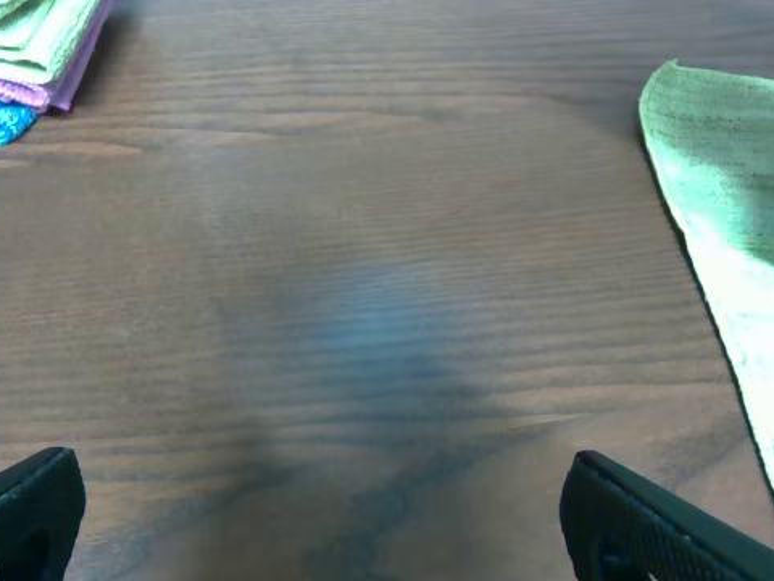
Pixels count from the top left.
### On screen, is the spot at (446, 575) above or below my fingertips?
The spot at (446, 575) appears below the fingertips in the picture.

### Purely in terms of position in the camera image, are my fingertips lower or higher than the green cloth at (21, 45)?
In the camera image, the fingertips appear lower than the green cloth at (21, 45).

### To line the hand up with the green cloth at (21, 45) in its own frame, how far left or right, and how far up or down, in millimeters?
Move the gripper 146mm left and 69mm up.

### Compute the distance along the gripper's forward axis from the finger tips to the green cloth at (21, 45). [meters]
Roughly 0.212m ahead of the tips.

